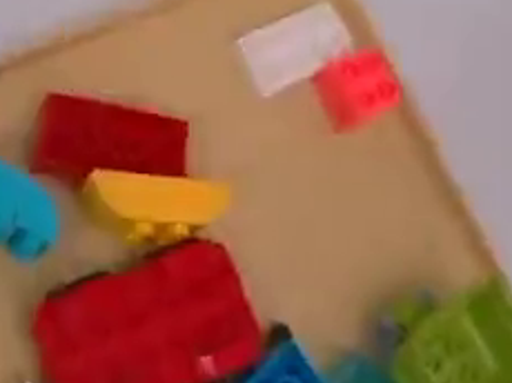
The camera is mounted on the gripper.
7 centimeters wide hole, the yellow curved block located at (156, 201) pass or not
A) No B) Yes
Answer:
B)
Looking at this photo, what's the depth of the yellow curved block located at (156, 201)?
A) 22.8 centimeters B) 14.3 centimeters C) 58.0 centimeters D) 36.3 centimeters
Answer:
D)
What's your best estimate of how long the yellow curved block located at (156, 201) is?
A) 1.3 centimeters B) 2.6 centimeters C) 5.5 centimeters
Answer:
C)
